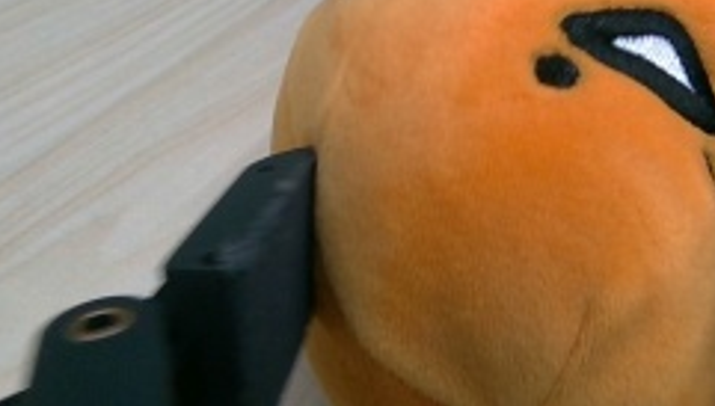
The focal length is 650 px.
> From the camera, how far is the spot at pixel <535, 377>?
About 2.8 inches
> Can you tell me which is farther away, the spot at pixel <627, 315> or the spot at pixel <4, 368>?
The spot at pixel <4, 368>
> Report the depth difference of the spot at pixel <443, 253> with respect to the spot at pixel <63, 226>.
About -4.0 inches
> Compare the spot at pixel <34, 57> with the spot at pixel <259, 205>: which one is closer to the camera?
The spot at pixel <259, 205>
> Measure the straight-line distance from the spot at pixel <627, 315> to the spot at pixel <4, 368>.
About 5.3 inches
